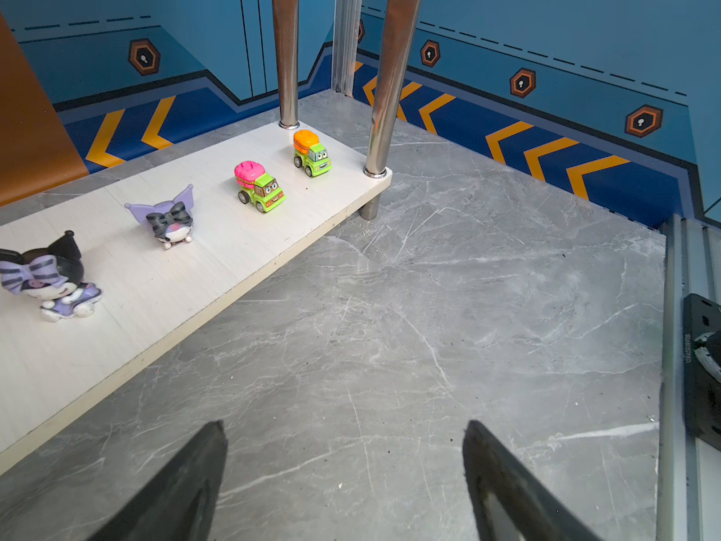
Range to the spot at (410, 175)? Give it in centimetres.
Depth: 52.1 centimetres.

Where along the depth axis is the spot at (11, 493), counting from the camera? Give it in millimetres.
Looks like 196 millimetres.

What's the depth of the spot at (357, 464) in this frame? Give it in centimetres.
About 24.1 centimetres from the camera.

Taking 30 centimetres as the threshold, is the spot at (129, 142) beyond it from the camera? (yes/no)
yes

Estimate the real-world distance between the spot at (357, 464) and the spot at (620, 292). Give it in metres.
That's roughly 0.394 metres.

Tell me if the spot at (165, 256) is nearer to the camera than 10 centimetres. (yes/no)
no

